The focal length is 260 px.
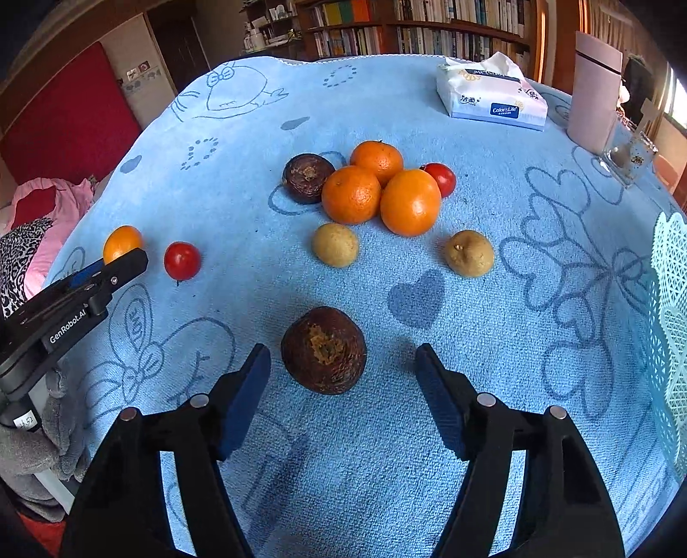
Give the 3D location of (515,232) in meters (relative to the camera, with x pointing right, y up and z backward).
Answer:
(0.118, 0.033, -0.148)

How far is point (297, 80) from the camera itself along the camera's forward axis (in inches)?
13.83

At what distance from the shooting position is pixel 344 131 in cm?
23.5

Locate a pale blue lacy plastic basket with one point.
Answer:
[672,309]

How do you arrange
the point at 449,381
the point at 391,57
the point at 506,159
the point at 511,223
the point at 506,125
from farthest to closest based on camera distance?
1. the point at 391,57
2. the point at 506,125
3. the point at 506,159
4. the point at 511,223
5. the point at 449,381

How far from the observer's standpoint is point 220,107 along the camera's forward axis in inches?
12.01

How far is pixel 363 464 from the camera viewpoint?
100mm

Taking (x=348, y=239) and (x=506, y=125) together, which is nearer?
(x=348, y=239)

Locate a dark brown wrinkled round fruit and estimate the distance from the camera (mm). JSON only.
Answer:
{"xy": [324, 350], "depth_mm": 114}

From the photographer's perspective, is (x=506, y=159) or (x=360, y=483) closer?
(x=360, y=483)

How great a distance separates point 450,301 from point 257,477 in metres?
0.137

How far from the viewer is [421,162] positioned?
194 mm

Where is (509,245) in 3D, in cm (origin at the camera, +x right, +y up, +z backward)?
(10.9, 2.3, -14.4)

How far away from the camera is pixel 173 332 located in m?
0.153

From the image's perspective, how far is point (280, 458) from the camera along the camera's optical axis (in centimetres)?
10.5

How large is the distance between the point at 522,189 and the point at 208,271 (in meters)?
0.249

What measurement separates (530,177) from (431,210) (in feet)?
0.399

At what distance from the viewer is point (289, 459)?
105 mm

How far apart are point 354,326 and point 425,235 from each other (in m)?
0.080
